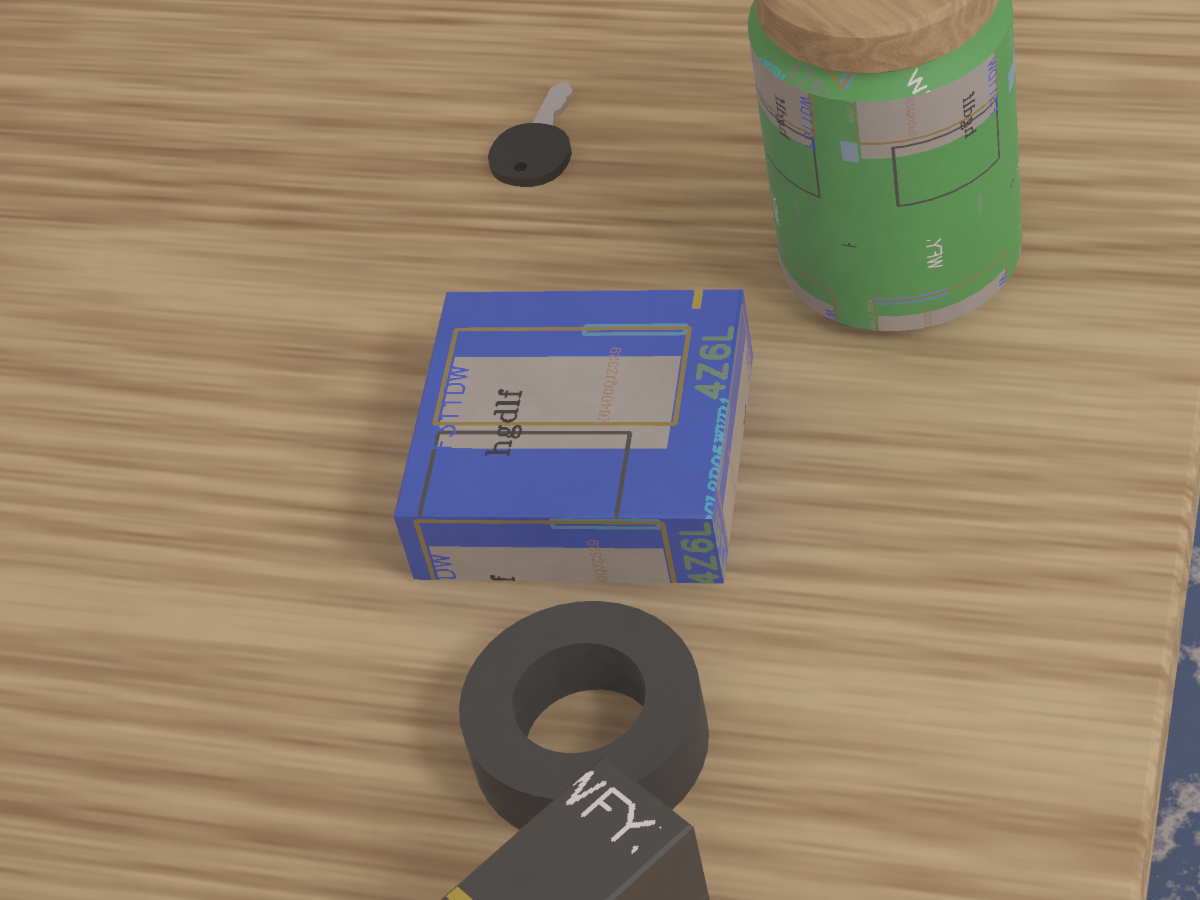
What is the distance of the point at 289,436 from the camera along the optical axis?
72.6 centimetres

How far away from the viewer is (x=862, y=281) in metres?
0.699

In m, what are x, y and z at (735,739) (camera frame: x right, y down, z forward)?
(0.032, 0.069, 0.638)

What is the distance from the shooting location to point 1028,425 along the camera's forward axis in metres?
0.689

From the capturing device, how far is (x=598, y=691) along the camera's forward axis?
2.143ft

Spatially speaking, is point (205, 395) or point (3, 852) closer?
point (3, 852)

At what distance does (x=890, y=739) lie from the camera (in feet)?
2.071

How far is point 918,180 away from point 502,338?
11.7 cm

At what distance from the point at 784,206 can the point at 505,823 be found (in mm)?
182

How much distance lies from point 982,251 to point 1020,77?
10.1cm

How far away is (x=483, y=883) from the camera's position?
0.540 meters

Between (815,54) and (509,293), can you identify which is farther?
(509,293)

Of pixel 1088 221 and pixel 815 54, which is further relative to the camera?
pixel 1088 221

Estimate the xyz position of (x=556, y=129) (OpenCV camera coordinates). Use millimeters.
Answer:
(-13, -95, 788)

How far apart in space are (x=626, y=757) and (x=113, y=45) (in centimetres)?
35.0

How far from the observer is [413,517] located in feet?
2.182

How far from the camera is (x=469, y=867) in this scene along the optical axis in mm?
625
